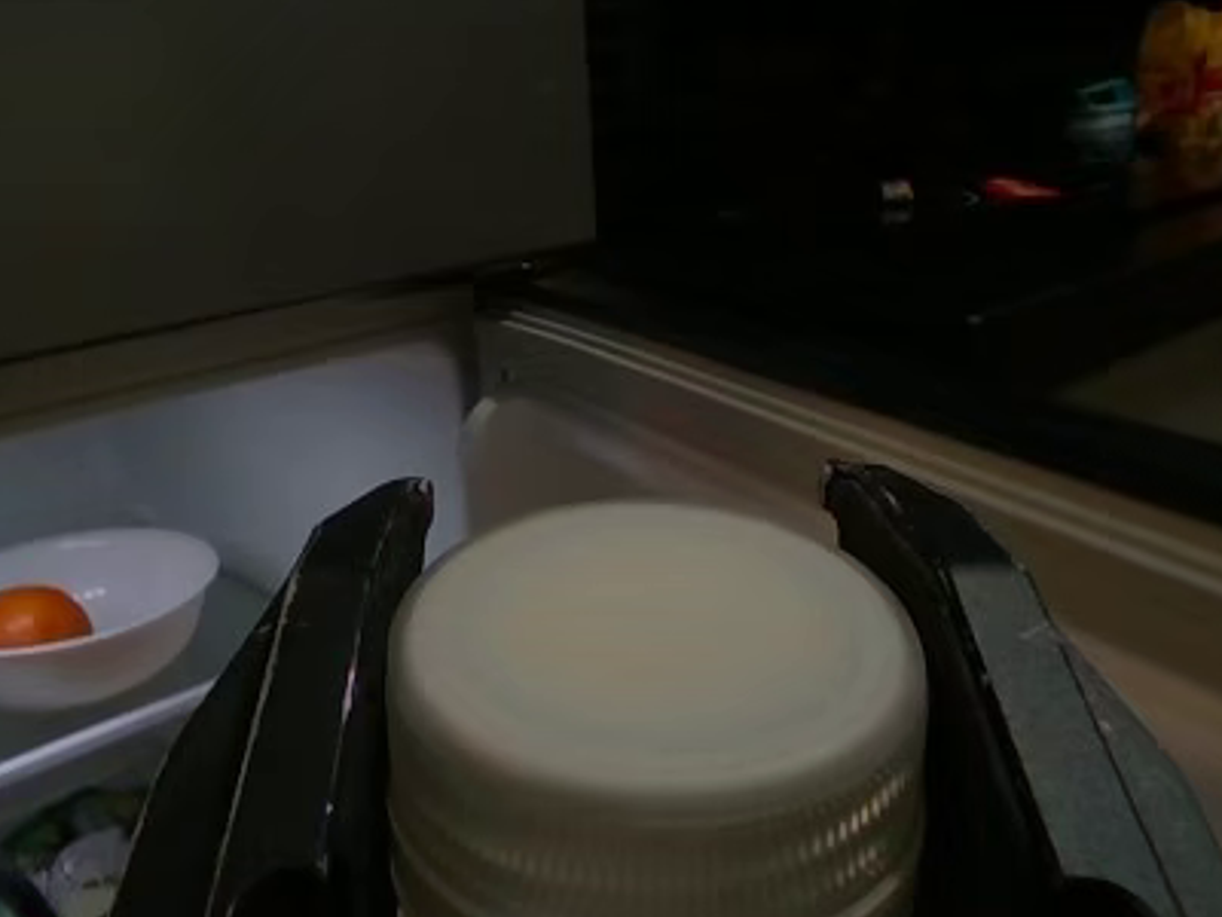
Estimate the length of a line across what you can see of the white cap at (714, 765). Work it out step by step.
Actual size ≈ 3.1 cm
Edge pixels: (392, 765), (918, 765)
Apparent size = 918 − 392 = 526 px
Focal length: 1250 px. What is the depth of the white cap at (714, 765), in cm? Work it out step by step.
Distance = focal length × actual size ÷ apparent size = 1250 × 3.1 ÷ 526 = 7.4 cm
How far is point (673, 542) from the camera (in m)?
0.090
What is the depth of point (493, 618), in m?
0.081
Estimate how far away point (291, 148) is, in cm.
47.4
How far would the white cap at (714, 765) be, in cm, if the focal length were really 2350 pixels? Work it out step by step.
Distance = focal length × actual size ÷ apparent size = 2350 × 3.1 ÷ 526 = 13.8 cm
